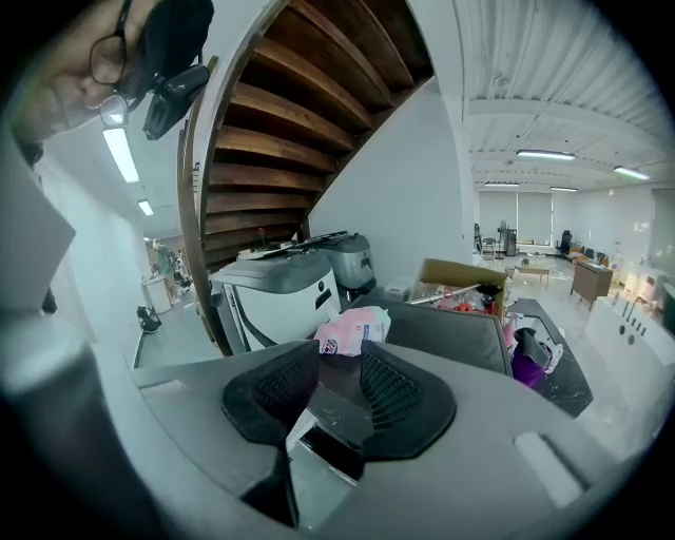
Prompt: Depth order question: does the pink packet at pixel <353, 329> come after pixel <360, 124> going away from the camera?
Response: no

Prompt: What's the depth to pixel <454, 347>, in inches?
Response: It's 14.5 in away.

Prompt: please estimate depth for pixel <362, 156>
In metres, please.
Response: Estimated at 1.370 m.

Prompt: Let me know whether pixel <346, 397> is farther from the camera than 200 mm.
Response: yes

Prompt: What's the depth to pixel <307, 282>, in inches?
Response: That's 27.2 in.

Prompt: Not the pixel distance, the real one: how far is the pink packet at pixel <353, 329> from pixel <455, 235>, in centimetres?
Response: It's about 132.1 cm.

